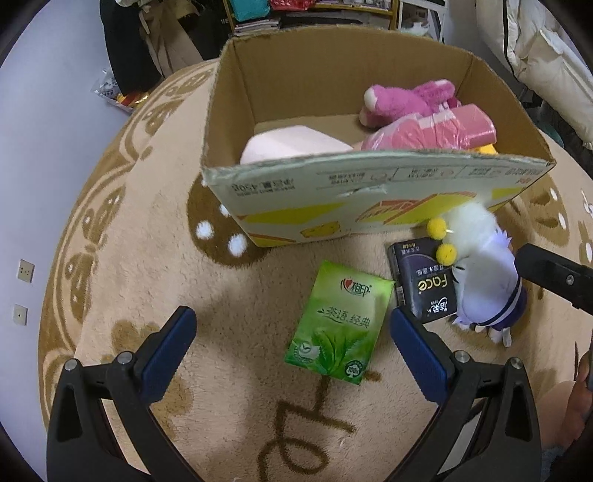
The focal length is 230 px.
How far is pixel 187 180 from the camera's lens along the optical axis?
21.6 centimetres

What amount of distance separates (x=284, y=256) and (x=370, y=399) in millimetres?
136

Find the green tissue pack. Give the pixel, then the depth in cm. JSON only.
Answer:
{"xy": [339, 323], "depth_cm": 13.5}

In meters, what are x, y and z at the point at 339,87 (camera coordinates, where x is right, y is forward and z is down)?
(0.045, 0.183, -0.150)

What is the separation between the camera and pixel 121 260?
19.6 centimetres

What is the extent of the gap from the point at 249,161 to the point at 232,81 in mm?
71

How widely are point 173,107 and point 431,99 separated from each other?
373mm

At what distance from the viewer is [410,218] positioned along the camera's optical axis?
15.4cm

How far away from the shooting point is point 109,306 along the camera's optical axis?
180 mm

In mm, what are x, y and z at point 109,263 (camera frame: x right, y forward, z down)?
(-210, 197, 25)

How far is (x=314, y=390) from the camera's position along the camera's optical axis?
0.481 ft

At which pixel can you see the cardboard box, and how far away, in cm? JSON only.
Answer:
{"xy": [334, 193], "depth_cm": 10.5}

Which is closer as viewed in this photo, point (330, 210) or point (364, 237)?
point (330, 210)

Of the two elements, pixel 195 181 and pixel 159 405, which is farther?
pixel 195 181

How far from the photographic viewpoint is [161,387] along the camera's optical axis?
0.06 metres

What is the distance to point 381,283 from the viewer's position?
141mm

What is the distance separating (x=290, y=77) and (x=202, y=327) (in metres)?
0.23

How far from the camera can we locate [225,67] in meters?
0.12

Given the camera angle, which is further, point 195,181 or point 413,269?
point 195,181
